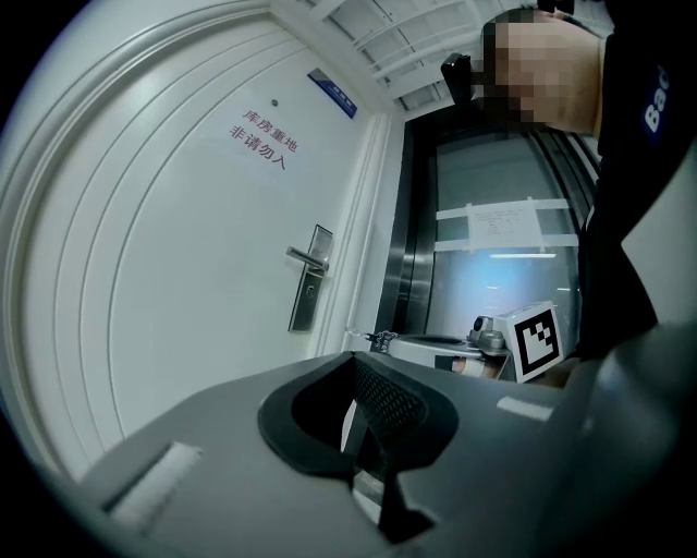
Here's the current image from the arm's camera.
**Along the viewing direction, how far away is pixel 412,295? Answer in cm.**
72.7 cm.

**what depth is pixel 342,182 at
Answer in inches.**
Roughly 22.4 in from the viewpoint.

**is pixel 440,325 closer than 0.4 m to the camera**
nope

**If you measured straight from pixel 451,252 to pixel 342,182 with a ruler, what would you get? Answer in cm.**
Roughly 55.6 cm.

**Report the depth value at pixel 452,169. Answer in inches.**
It's roughly 30.8 in from the lens.

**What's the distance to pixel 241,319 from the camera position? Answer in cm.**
I'd estimate 33.5 cm.

